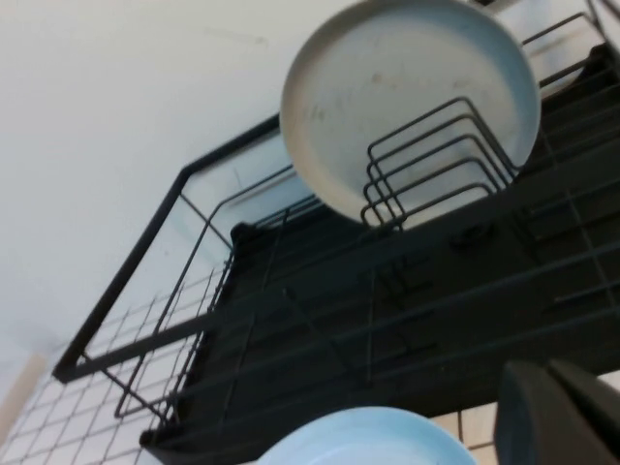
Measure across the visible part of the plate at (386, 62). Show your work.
True size ~ 19.5 cm
Edges: (290, 154), (525, 57)
Apparent size = sqrt((525 - 290)**2 + (154 - 57)**2) = 254 px
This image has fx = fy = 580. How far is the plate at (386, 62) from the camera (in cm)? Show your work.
Depth = focal length * true size / apparent size = 580 * 19.5 / 254 = 44.5 cm
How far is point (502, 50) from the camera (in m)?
0.442
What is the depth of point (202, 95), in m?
0.619
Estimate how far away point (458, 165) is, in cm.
47.8
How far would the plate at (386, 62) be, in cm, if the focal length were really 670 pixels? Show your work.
Depth = focal length * true size / apparent size = 670 * 19.5 / 254 = 51.4 cm
